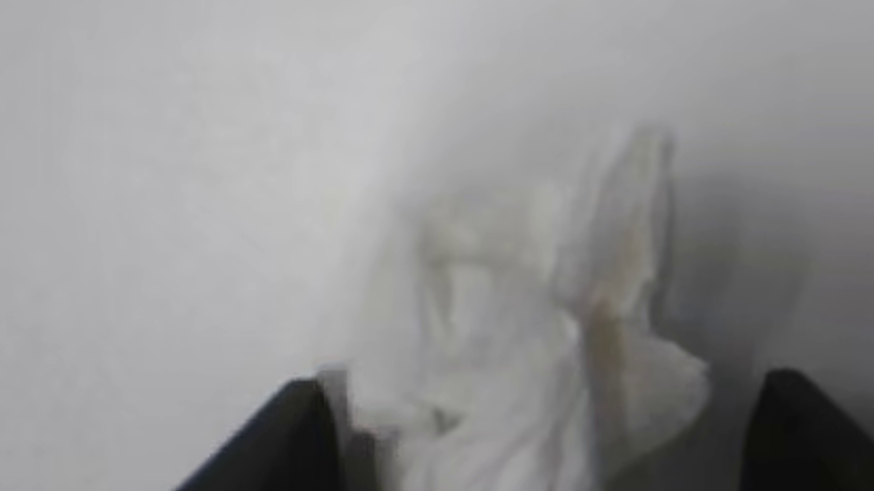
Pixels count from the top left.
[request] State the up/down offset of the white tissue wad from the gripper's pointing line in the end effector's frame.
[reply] up 1.5 cm
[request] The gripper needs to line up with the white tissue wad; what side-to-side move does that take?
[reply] left 0.8 cm
